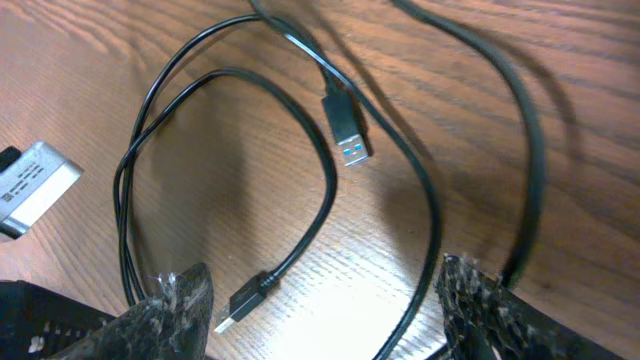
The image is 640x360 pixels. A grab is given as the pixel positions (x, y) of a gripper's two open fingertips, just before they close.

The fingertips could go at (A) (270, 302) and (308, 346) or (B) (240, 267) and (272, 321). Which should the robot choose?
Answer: B

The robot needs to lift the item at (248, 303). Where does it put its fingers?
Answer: [[240, 264], [272, 323]]

